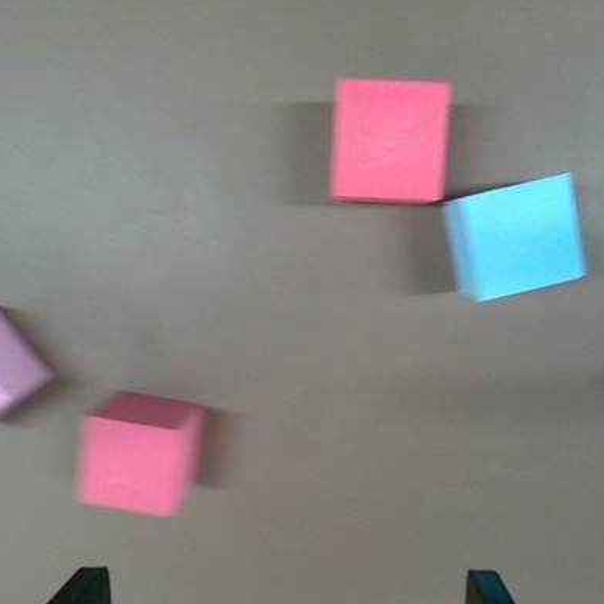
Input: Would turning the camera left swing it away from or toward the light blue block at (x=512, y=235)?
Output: Away from
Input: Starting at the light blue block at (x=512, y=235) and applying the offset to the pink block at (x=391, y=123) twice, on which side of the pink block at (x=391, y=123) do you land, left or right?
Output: Left
